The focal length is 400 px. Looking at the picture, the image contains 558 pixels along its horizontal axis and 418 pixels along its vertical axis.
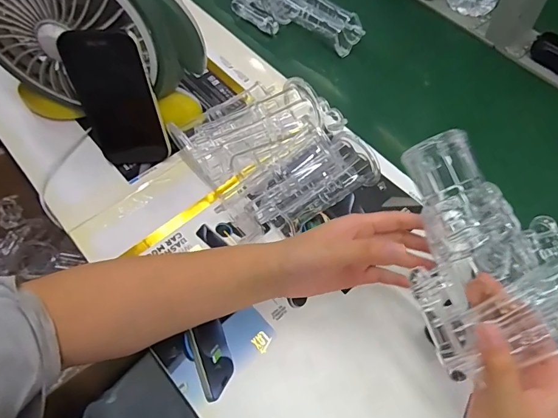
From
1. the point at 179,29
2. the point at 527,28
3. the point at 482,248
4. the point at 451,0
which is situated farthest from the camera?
the point at 451,0

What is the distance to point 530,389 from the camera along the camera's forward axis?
0.809 feet

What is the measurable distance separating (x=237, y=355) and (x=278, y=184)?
0.172 m

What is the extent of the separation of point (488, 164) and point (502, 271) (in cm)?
31.9

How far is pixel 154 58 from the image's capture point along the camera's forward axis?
0.467 meters

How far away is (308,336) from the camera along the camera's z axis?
0.403m

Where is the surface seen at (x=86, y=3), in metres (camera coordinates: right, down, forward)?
(-0.185, -0.202, 0.425)

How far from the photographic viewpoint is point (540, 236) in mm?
295

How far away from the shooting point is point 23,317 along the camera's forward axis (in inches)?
13.95

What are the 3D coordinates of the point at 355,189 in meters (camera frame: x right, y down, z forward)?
(0.091, -0.022, 0.461)

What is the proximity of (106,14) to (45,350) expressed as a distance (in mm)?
315

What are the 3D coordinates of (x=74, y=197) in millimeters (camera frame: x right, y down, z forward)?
(-233, -14, 504)

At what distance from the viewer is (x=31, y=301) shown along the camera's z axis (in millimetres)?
362

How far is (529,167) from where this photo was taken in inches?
21.81

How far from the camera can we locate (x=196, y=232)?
1.538 feet

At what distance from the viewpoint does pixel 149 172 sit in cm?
51.3

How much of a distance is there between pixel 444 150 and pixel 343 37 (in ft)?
1.209

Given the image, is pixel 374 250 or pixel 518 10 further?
pixel 518 10

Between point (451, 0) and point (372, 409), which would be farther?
point (451, 0)

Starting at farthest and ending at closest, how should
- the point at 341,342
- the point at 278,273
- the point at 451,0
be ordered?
1. the point at 451,0
2. the point at 341,342
3. the point at 278,273

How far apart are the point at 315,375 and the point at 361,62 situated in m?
0.454

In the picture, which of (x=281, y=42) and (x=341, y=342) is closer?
(x=341, y=342)

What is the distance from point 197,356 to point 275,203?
6.54 inches
